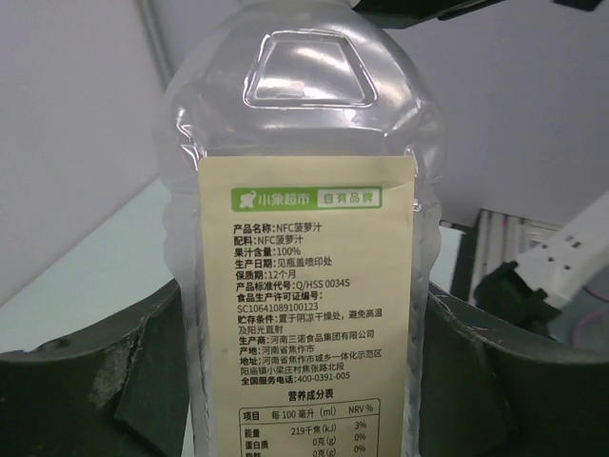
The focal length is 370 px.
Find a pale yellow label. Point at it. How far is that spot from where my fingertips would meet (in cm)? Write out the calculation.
Where the fingertips would meet: pixel (303, 275), depth ≈ 14.9 cm
Pale yellow label: pixel (307, 235), depth ≈ 9.1 cm
Ahead = object depth - fingertip depth = 9.1 - 14.9 = -5.8 cm
Right of the fingertips ≈ 0.2 cm
Down from the fingertips ≈ -1.7 cm
Total distance = sqrt(ahead^2 + right^2 + down^2) = sqrt((-5.8)^2 + 0.2^2 + (-1.7)^2) = 6.0 cm
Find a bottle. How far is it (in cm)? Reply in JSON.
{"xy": [299, 76], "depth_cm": 9.5}
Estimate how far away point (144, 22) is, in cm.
77.2
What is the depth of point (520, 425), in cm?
6.4
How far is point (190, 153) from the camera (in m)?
0.09
